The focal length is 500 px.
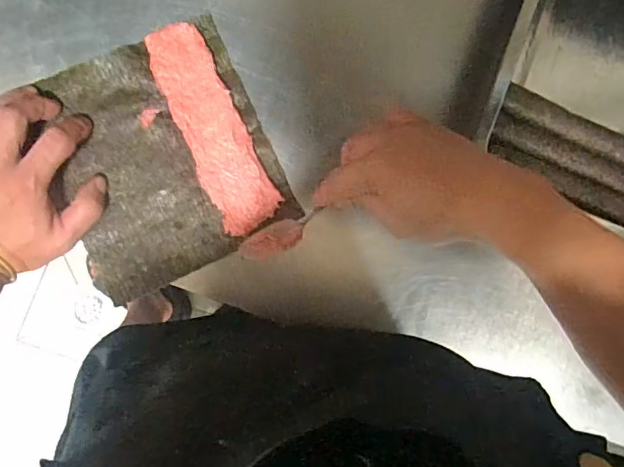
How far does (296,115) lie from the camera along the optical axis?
1.505 ft

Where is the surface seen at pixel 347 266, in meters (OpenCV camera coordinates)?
(0.034, 0.032, 0.483)

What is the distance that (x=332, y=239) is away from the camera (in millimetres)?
482

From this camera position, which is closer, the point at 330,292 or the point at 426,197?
the point at 426,197

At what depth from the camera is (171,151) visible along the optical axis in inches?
17.16

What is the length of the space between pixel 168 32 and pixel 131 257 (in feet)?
0.655

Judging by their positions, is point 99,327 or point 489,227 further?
point 99,327

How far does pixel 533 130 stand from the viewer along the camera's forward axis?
46.4 cm

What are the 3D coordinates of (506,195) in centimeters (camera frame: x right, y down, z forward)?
(12.7, -2.5, 32.8)

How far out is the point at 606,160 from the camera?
0.479 meters

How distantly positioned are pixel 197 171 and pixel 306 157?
0.334 feet

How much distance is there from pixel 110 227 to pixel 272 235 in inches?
5.62

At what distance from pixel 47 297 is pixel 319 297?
894mm

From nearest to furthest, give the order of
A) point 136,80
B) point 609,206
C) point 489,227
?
point 489,227, point 136,80, point 609,206

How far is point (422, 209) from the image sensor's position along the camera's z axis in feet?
1.107

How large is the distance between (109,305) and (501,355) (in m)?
1.012

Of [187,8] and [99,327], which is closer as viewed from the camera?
[187,8]

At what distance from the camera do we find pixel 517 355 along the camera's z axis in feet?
1.622

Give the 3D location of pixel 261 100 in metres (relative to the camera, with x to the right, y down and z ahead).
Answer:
(-0.046, -0.122, 0.448)

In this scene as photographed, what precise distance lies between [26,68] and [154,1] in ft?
0.409

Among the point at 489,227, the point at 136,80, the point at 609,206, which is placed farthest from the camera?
the point at 609,206

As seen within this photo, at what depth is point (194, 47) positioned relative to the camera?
0.423 metres

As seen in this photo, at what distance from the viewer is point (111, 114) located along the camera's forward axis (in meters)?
0.424
